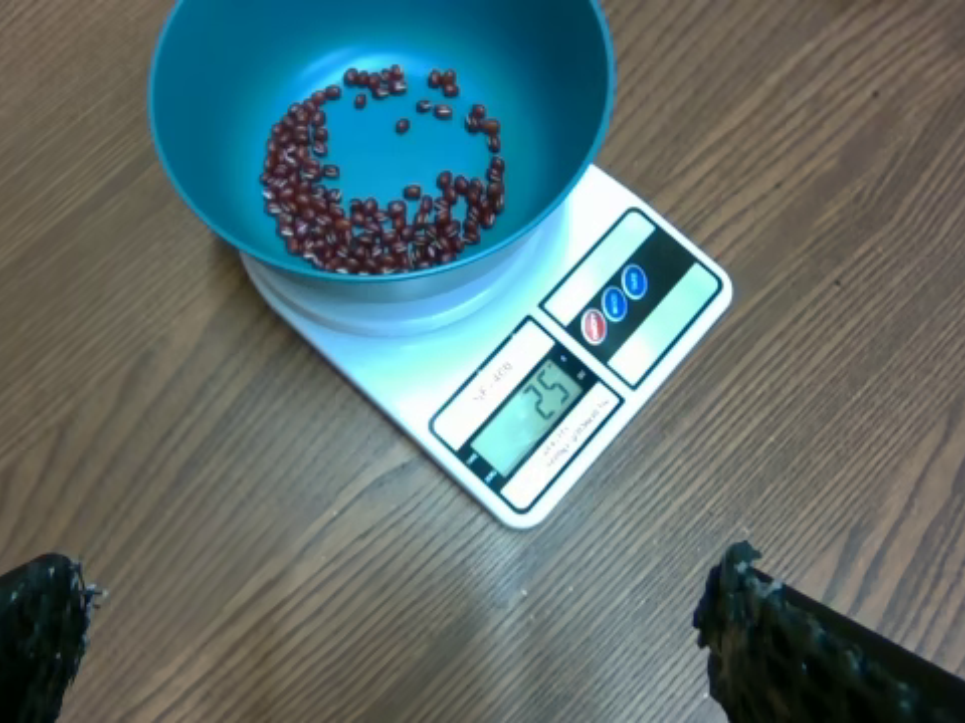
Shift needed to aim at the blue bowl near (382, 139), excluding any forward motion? 0.9 cm left; 3.4 cm up
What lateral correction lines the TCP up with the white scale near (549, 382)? 6.3 cm right
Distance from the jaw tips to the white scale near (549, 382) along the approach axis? About 17.7 cm
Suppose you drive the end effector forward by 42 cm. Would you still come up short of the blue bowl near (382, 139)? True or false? False
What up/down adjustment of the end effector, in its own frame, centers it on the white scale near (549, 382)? 5.8 cm down
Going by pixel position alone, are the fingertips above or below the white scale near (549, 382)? Below
